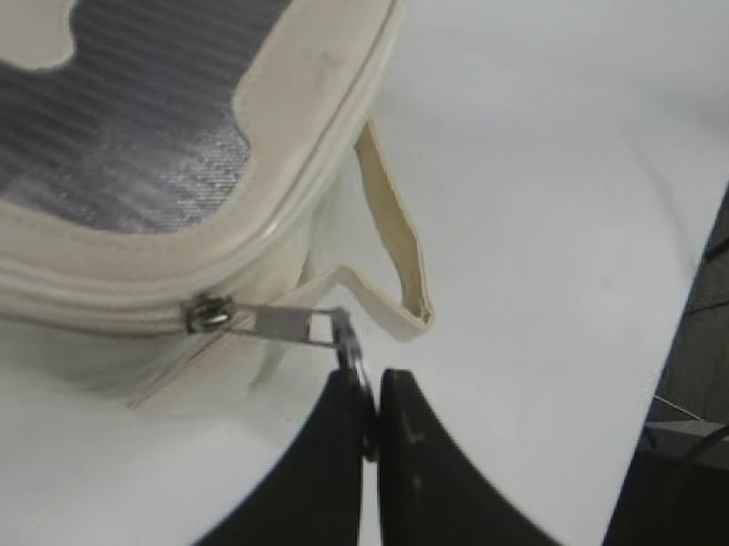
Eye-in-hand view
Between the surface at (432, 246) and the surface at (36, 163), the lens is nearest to the surface at (36, 163).
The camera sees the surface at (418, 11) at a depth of 38 cm.
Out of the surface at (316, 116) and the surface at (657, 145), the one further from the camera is the surface at (657, 145).
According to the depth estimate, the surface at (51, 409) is 28 cm from the camera.
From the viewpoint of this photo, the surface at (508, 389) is 30 cm away.
